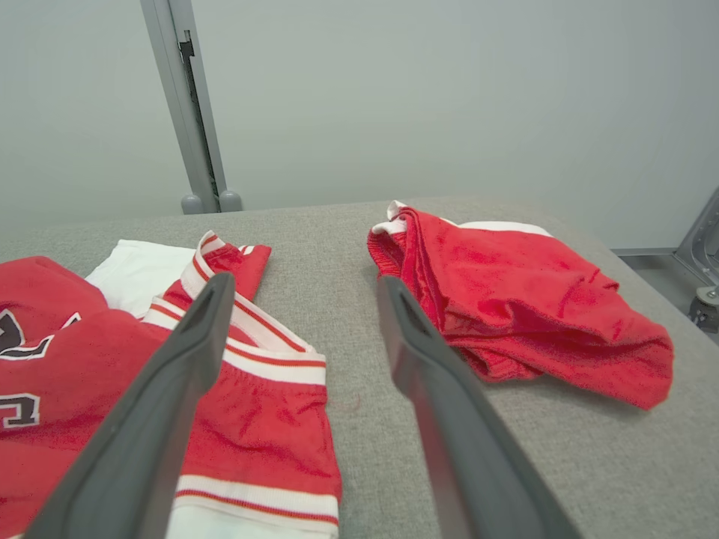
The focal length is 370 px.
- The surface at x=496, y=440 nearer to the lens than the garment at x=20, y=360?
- yes
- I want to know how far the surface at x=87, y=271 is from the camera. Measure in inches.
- 11.1 in
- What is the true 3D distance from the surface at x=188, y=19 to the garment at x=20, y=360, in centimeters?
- 51.3 cm
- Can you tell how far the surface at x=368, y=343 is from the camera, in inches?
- 9.3 in
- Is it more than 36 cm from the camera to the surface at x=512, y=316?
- no
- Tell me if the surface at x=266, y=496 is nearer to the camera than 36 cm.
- yes
